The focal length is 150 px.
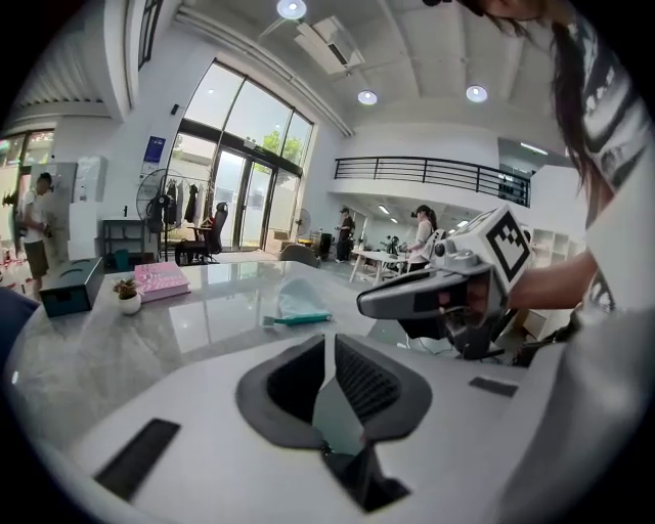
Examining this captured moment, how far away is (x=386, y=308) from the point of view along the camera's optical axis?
5.56 inches

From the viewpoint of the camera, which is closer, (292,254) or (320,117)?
(292,254)

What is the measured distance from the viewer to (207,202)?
2469 millimetres

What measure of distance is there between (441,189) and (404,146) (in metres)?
1.660

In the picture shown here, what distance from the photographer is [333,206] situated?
5.319 m

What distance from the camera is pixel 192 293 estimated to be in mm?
373

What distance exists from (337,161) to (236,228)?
3982mm

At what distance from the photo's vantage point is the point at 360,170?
4.511 meters

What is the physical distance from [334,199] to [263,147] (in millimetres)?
2860

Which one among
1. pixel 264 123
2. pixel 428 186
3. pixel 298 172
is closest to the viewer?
pixel 264 123

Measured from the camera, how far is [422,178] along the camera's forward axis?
3.584 metres

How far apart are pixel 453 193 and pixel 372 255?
10.694ft

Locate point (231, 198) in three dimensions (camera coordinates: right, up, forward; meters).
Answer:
(-2.212, 1.413, 3.053)

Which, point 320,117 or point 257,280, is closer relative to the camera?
point 257,280

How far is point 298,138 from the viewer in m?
3.802

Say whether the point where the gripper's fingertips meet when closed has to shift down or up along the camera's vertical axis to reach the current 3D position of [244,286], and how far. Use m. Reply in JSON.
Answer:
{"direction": "down", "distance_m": 0.043}

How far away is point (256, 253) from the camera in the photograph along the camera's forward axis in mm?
3798

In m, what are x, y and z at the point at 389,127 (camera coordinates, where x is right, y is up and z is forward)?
(1.897, 4.116, 3.719)

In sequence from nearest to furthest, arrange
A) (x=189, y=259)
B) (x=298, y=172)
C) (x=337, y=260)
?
(x=189, y=259) → (x=298, y=172) → (x=337, y=260)

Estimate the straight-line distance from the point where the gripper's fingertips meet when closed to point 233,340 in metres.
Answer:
0.282

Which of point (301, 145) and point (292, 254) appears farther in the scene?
point (301, 145)

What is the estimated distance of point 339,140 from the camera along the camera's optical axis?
4602 mm

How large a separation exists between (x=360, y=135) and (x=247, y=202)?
4.219 metres

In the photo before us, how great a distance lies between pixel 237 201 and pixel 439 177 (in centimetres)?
519.0

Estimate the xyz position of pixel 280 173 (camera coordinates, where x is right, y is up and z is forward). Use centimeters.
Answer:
(-129.7, 236.0, 379.3)

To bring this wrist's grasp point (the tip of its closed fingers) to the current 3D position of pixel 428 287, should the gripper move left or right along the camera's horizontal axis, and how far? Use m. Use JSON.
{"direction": "right", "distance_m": 0.083}

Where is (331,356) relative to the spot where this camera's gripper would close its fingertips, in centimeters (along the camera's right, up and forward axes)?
(-0.2, -15.1, 18.1)
